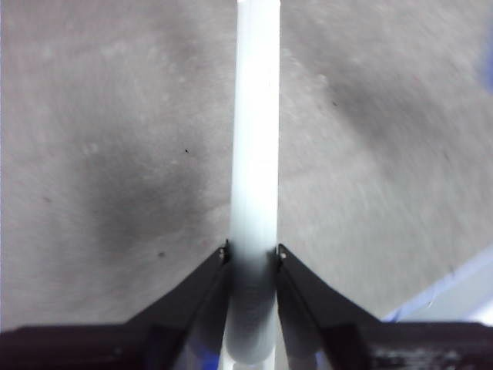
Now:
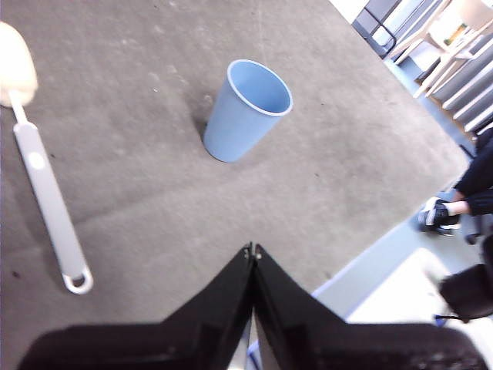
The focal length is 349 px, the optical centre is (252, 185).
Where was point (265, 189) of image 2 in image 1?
[382, 174]
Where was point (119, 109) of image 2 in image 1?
hidden
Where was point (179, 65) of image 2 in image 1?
[293, 46]
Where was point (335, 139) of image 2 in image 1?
[470, 110]
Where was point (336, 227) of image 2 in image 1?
[465, 216]
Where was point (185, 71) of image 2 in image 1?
[299, 52]
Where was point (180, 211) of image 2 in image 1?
[294, 200]
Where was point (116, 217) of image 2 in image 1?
hidden
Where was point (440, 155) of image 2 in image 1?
out of view
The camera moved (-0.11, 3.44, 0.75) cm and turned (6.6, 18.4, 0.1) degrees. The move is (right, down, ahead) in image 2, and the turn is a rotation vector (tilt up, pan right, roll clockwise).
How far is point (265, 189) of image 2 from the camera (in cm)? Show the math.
Same point in image 1: (382, 174)
Lens distortion: small
Corrected for the turn = (382, 174) rotated by (-6.6, -18.4, -0.1) degrees = (264, 214)
Shift in y = 214 - 189 = 25 px
Pixels from centre = 214 - 185 = 29 px
Depth = (focal length · move down - pixels from centre · move ahead) / shift = (349 · 3.44 - 29 · 0.75) / 25 = (1200.56 - 21.75) / 25 = 1178.81 / 25 = 47.2 cm
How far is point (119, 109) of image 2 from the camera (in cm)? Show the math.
Same point in image 1: hidden, so can't triangulate
Depth by eye ≈ 41.8 cm
